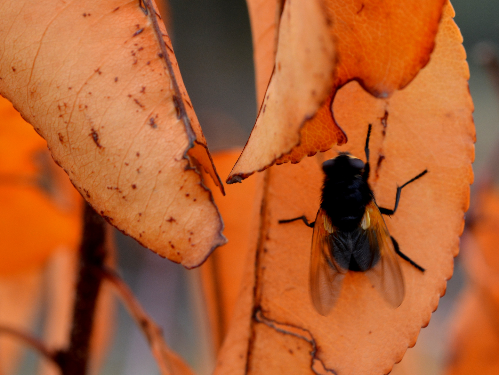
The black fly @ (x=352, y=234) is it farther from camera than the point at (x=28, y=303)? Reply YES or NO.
NO
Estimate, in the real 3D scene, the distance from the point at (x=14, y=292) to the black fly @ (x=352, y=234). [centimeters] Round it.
4
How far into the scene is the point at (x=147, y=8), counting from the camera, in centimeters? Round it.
4
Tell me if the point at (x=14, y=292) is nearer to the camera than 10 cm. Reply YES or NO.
YES
